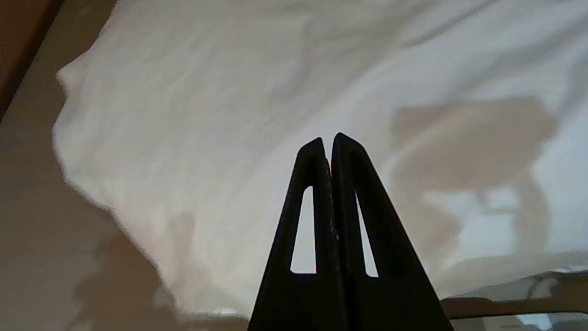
The duvet at (267, 62): more than 980 mm from the lens or not? Yes or no?
=> no
Determine whether point (433, 151) or point (232, 325) is closer to the camera.
=> point (433, 151)
Can you see whether point (474, 2) or point (178, 313) is farther from the camera?
=> point (178, 313)
Report the point-to-point distance between point (433, 151) and the duvet at (267, 62). (in mm)
=> 181 mm
Guess how far point (517, 255) is from the lens. (in mm)
=> 405 mm
How far is it from point (575, 100) over to point (178, 313)? (in mm)
=> 799 mm
Camera distance of point (575, 100)? (in mm)
=> 369 mm
If I drew a straight line from point (165, 37) to point (517, 255), how long would it be? (in mm)
=> 422 mm
